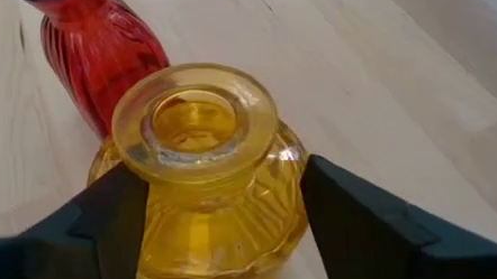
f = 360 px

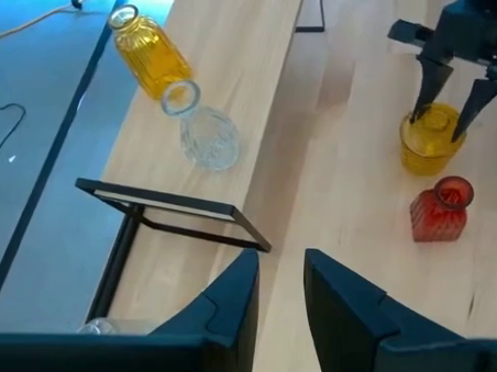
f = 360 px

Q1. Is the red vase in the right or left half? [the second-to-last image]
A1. Left

